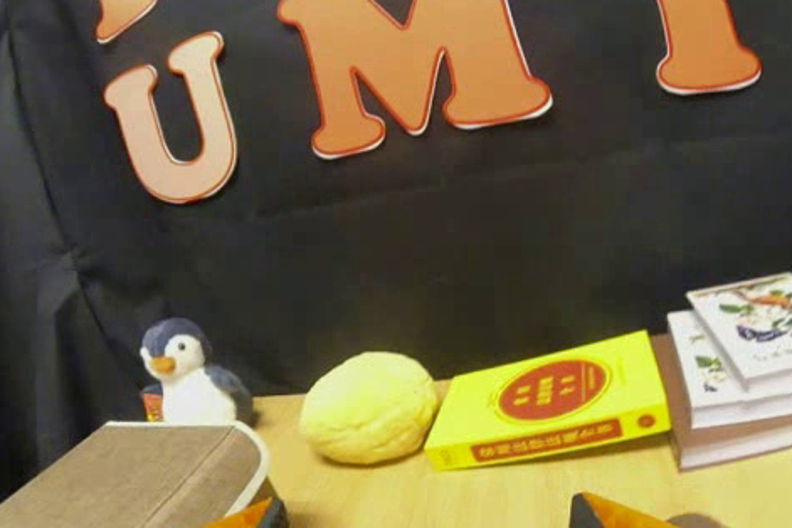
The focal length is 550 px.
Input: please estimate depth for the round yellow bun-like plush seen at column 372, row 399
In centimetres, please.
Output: Approximately 60.0 centimetres
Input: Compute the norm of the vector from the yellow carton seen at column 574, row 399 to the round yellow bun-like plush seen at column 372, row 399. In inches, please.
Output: Approximately 8.7 inches
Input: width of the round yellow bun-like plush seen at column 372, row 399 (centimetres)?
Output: Approximately 15.2 centimetres
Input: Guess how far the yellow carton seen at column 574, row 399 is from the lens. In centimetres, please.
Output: Approximately 56.3 centimetres
